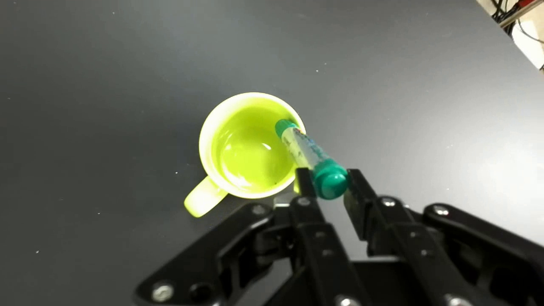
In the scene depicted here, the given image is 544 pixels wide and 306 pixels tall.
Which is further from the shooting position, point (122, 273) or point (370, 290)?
point (122, 273)

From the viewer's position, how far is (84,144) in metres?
0.335

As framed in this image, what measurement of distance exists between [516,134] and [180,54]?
0.396m

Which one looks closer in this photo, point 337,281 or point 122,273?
point 337,281

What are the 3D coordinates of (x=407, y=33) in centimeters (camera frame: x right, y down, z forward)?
(15.8, -14.3, 36.9)

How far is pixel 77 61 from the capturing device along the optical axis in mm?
346

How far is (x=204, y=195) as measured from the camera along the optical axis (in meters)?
0.253

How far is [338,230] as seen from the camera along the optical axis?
1.107 ft

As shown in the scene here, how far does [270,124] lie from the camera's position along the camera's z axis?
311 millimetres

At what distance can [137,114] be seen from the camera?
0.341 meters

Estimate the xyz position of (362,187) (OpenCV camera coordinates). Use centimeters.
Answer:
(4.1, 1.5, 14.5)

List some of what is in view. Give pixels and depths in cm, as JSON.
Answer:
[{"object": "leaning marker", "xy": [307, 152], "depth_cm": 19.2}]

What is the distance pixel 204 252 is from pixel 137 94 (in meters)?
0.295

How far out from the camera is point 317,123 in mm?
350

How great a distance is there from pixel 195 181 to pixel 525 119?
385mm

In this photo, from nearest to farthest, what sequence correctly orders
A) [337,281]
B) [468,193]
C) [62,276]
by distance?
1. [337,281]
2. [62,276]
3. [468,193]

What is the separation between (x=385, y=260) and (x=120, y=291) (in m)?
0.312

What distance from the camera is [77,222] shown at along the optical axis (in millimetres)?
325
